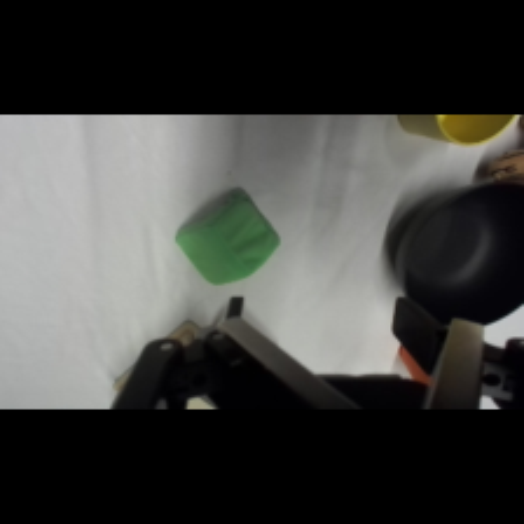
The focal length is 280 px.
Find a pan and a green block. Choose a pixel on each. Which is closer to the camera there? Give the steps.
Pan: pixel (459, 251), depth: about 37.4 cm
Green block: pixel (228, 237), depth: about 29.8 cm
Compare the depths: 29.8 < 37.4
Answer: green block
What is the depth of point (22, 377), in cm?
38.6
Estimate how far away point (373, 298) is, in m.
0.398
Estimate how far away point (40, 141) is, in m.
0.289
